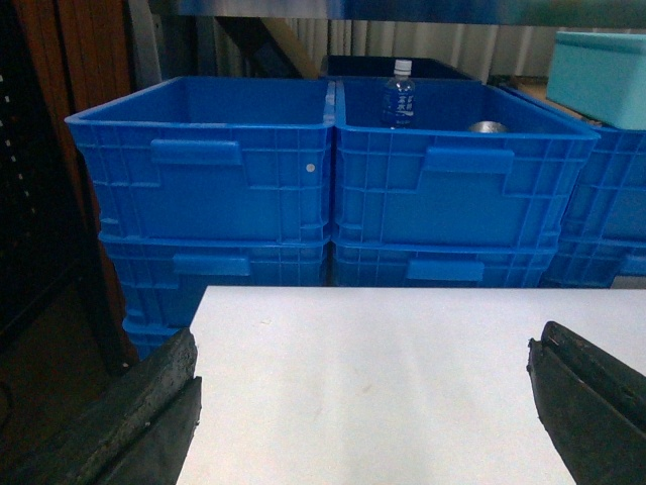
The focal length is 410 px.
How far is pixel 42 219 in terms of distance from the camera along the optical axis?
2.781 ft

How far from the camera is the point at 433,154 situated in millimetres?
473

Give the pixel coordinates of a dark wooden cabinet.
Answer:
(61, 202)

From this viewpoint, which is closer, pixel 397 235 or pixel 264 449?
pixel 264 449

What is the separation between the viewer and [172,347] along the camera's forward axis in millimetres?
89

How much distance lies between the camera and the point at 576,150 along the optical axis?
48.9 cm

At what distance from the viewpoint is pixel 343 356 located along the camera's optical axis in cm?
45.2

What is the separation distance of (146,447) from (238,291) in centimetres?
47.5

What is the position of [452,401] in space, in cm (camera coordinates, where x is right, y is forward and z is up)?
(12.0, 39.9, -14.8)

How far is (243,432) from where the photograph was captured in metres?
0.365

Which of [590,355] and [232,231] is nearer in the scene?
[590,355]

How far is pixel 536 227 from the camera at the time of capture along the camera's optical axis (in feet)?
1.782

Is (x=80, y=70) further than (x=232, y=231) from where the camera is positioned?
Yes

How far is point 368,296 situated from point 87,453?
0.486 m

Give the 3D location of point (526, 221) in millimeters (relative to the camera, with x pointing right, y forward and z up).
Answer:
(260, 538, 40)

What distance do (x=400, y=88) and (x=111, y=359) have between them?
991mm

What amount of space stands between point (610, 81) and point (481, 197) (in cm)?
22.3

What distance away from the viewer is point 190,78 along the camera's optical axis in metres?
0.824
